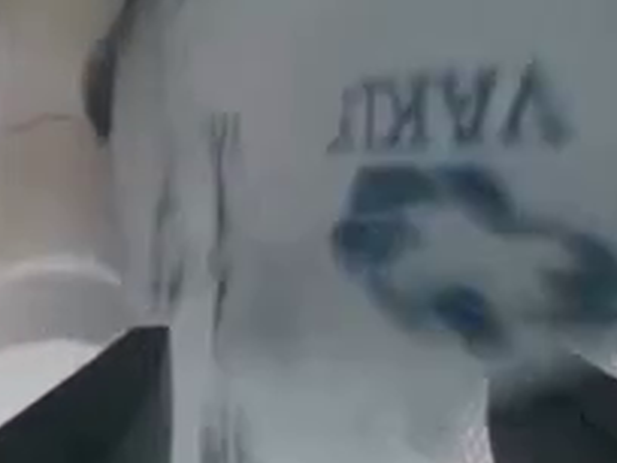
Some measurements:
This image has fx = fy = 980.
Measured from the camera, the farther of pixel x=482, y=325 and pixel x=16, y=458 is pixel x=482, y=325.
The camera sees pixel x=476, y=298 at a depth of 9 cm.
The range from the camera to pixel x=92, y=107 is 24 cm.
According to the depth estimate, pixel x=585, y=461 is 8 cm from the camera.
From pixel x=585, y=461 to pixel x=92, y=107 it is 18 cm.
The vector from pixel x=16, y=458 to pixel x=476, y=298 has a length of 4 cm.
